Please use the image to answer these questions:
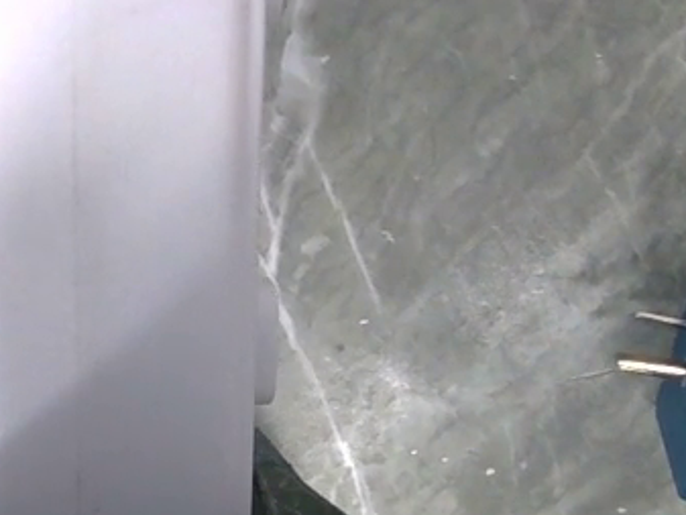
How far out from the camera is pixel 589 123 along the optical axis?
0.273 metres

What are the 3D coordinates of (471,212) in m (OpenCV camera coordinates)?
(0.037, -0.013, 0.282)

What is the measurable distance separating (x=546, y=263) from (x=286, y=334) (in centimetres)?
8.4

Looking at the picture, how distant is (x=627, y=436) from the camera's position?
30.2 cm

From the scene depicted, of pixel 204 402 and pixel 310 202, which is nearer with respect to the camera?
pixel 204 402

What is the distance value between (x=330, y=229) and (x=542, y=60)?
0.253 ft

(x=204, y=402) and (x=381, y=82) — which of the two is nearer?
(x=204, y=402)

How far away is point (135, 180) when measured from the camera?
0.078 meters

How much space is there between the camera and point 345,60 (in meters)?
0.269

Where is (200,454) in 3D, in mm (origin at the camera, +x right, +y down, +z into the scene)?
(-14, 19, 84)

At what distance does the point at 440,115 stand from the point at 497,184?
0.027 meters

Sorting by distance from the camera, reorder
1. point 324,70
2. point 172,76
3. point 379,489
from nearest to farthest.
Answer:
point 172,76 < point 324,70 < point 379,489

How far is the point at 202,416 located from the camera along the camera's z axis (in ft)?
0.274

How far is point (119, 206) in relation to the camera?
0.078 metres

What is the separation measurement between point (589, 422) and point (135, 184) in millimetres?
250

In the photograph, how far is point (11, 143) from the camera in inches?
2.96

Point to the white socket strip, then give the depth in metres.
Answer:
(110,237), 0.079 metres

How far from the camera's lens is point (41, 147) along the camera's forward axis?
2.99 inches
